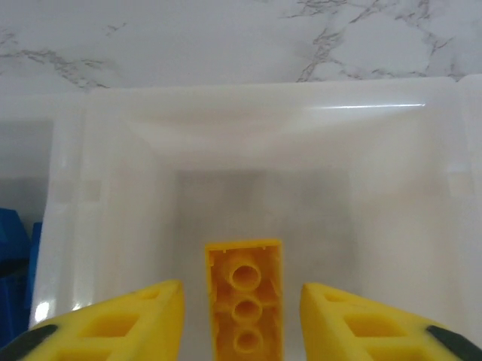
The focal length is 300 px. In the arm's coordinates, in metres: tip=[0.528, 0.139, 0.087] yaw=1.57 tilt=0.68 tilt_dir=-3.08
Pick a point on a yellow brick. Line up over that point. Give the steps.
Yellow brick: pixel (245, 331)
Where the gripper would land: (244, 293)
Error right in the image ≈ 0.000 m
Error up in the image ≈ -0.013 m
Image right, in the arm's axes = (cos(yaw), sin(yaw)) = (cos(1.57), sin(1.57)) = (0.001, 1.000)
Image up, in the arm's axes = (-sin(yaw), cos(yaw)) = (-1.000, 0.001)
Move = error right * image right + error up * image up = 0.000 * (0.001, 1.000) + (-0.013) * (-1.000, 0.001) = (0.013, 0.000) m
Target = tip + move = (0.528, 0.139) + (0.013, 0.000) = (0.541, 0.139) m
Distance to move = sqrt(0.013^2 + 0.000^2) = 0.013 m
Lined up already (within 0.02 m)? 0.013 < 0.02, so yes
